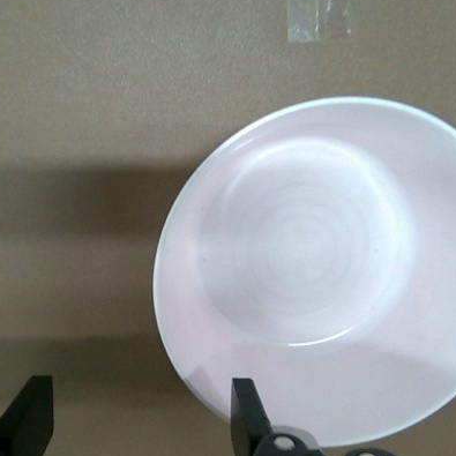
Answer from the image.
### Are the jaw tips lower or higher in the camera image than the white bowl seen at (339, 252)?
In the camera image, the jaw tips appear lower than the white bowl seen at (339, 252).

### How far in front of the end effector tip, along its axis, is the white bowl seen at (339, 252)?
Still 28 mm.

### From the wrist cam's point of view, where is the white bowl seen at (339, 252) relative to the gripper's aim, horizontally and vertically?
Jog 82 mm right and 50 mm up.

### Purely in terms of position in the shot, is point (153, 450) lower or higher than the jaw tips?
Point (153, 450) is lower in the shot.

